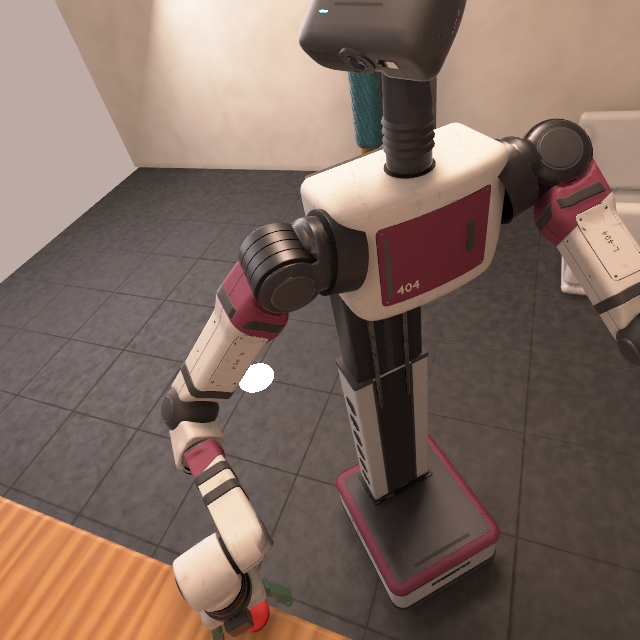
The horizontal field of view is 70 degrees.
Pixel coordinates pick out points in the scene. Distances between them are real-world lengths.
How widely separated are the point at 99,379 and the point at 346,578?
1655 mm

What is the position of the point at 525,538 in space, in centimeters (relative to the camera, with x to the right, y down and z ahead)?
(70.7, 75.2, 157.3)

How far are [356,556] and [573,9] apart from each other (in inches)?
114.44

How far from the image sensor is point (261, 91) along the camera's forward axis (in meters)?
3.399

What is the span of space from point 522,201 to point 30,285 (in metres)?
3.489

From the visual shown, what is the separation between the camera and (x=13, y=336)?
2853mm

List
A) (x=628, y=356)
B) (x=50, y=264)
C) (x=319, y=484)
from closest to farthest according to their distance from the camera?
(x=628, y=356)
(x=319, y=484)
(x=50, y=264)

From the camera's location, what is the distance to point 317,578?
1594mm

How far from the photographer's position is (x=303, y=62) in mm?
3141

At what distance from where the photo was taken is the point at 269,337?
2.121 feet

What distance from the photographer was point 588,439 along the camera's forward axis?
1779 millimetres

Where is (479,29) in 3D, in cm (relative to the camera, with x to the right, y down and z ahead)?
(92.7, -168.9, 265.6)

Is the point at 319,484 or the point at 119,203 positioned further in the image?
the point at 119,203

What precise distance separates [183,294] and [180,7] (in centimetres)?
203.2

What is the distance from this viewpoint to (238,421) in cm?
211.6

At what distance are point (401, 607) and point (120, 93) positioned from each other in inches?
164.83

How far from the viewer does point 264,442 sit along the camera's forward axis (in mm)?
2014

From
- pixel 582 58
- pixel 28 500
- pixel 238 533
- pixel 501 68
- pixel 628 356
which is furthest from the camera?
pixel 501 68

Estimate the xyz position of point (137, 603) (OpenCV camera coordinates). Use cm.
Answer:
(-31.3, 48.6, 78.4)

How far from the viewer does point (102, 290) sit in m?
3.041

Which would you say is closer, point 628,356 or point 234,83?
point 628,356

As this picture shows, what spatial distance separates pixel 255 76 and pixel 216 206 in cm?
98.2

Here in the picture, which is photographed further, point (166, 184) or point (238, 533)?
point (166, 184)
